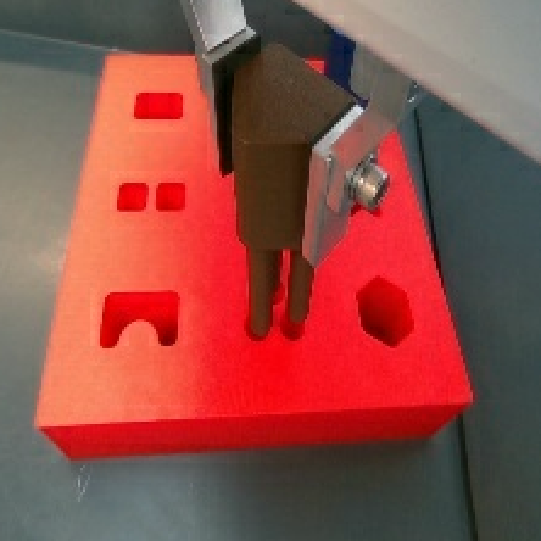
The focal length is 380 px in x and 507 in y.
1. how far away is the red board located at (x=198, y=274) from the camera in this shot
Roughly 226 millimeters.
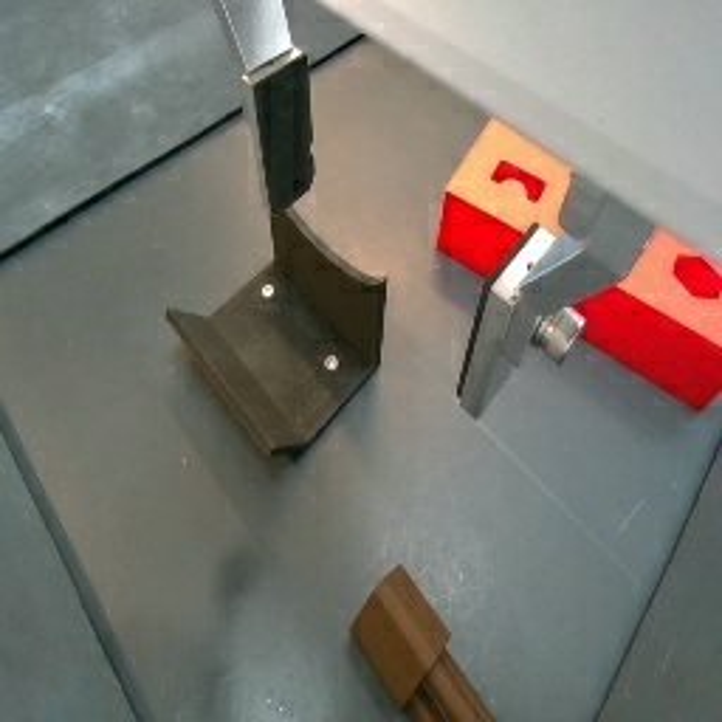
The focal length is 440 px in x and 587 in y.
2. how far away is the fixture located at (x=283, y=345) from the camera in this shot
Roughly 342 millimeters.
